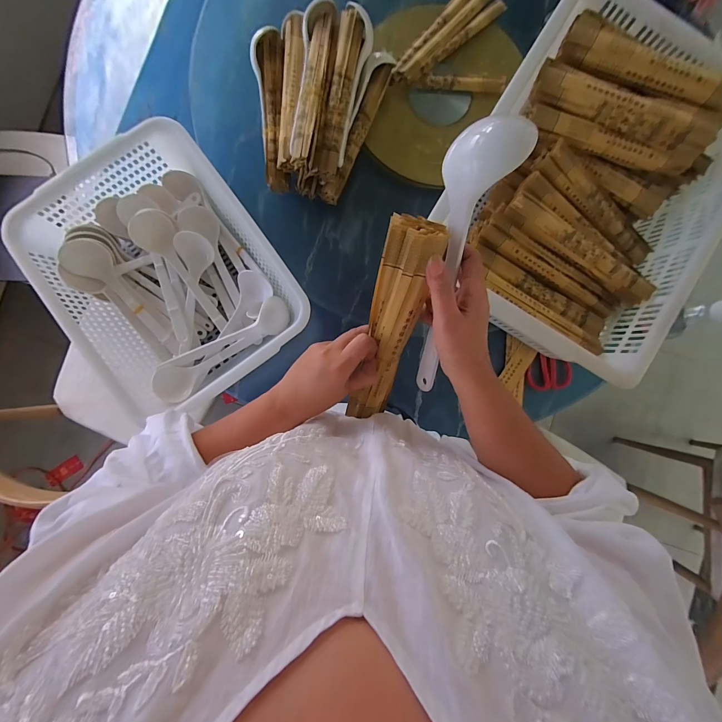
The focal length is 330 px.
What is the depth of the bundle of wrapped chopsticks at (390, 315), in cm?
35.1
